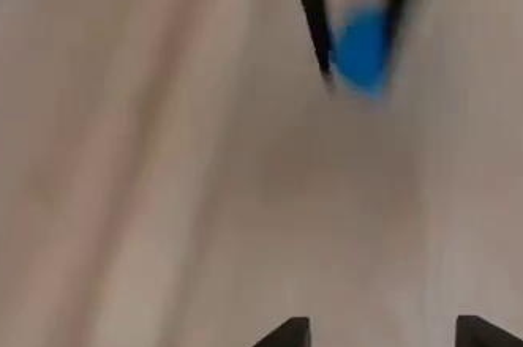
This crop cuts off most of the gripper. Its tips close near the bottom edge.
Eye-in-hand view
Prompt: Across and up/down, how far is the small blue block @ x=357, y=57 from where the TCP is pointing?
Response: left 0.0 inches, then up 2.2 inches

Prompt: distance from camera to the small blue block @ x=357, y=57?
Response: 9.2 inches

